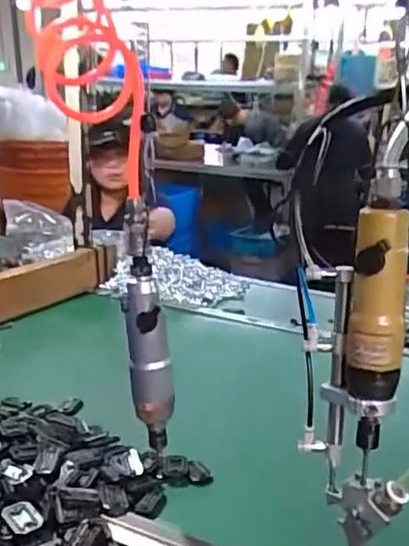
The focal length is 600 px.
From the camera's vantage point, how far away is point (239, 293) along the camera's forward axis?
137.0 cm

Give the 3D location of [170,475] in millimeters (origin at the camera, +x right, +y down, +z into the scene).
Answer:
(-39, 230, 667)

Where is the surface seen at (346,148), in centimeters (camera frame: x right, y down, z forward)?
(27.2, -23.4, 113.9)

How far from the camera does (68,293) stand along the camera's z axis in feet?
4.298

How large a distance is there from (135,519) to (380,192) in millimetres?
407

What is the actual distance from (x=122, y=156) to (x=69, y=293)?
2.562 ft

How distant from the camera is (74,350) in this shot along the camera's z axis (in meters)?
1.154

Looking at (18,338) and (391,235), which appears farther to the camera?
(18,338)

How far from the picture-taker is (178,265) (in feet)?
4.501

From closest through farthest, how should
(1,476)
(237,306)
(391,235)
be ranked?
1. (391,235)
2. (1,476)
3. (237,306)

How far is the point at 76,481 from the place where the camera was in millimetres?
637

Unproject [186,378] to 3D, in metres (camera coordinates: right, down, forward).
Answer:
(-0.034, 0.208, 1.169)

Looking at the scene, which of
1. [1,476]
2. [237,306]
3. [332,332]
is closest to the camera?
[332,332]

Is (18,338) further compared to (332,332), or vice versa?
(18,338)

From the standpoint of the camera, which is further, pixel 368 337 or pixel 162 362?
pixel 162 362

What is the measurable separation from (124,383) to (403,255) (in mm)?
821

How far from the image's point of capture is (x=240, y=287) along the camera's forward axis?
1398mm

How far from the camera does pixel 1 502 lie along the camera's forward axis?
586mm

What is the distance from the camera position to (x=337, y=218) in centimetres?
135.6

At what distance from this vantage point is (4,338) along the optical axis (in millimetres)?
1127

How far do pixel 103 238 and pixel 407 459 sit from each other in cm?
97.7

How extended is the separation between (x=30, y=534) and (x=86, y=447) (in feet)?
0.494

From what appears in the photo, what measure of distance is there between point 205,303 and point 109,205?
0.872 meters
